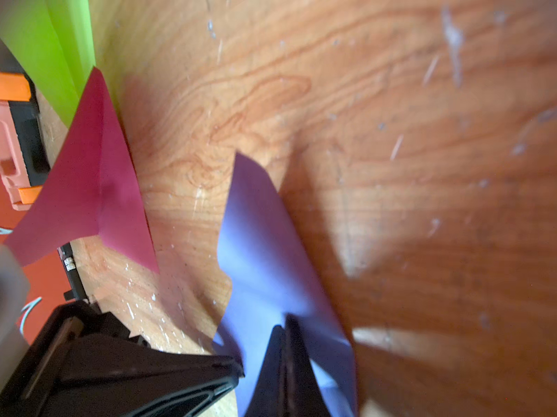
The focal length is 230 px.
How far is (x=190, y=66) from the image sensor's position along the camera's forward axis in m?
0.103

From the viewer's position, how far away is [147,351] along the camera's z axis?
128mm

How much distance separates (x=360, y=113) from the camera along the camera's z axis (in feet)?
0.199

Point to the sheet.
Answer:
(261, 237)

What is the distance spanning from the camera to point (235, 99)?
0.293ft

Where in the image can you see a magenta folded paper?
(92, 180)

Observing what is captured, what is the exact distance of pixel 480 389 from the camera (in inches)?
2.25

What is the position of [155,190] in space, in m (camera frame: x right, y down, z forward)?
(-0.081, -0.011, 0.156)

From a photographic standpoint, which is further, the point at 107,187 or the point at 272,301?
the point at 107,187

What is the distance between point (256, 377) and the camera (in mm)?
124

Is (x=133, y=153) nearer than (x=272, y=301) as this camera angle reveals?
No

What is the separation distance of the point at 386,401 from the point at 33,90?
0.539 meters

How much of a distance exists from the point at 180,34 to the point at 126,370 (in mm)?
150

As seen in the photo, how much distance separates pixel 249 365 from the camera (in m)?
0.126

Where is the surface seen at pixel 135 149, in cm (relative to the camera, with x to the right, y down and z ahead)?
(-9.7, -3.8, 16.2)

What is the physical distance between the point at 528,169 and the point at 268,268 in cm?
7.5

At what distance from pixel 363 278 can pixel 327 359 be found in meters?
0.037

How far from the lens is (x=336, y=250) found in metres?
0.075

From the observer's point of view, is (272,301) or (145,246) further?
(145,246)
